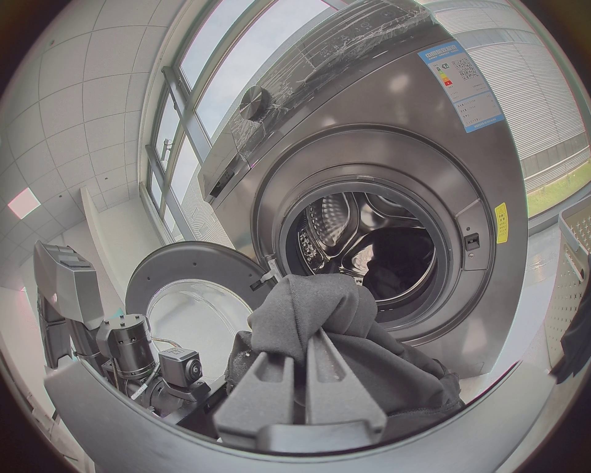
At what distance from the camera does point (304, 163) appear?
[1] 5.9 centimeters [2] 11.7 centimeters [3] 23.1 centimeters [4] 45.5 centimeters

[3]

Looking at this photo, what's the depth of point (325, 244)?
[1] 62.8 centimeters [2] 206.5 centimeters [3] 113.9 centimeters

[1]

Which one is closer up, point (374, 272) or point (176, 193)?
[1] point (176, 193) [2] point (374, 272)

[2]

